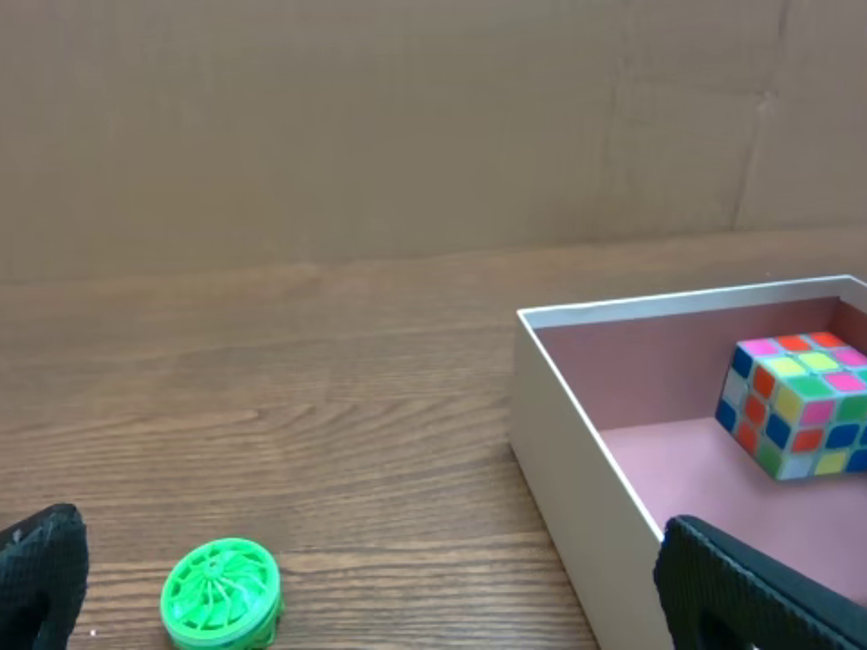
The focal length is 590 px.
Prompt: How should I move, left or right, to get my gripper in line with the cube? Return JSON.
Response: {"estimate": "right"}

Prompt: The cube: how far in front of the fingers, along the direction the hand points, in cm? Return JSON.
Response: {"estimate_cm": 17.0}

